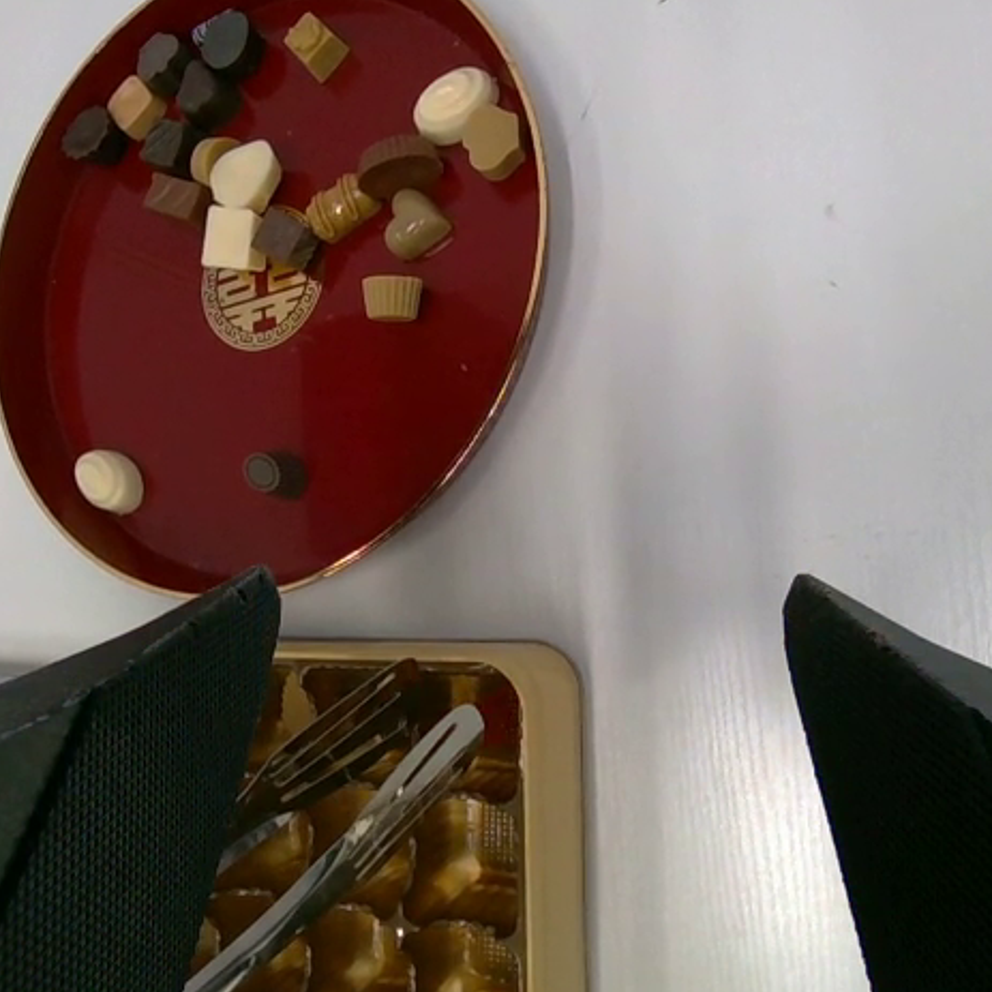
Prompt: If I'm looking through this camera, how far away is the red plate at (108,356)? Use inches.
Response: Close to 16.7 in.

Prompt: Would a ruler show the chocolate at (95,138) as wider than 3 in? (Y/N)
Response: N

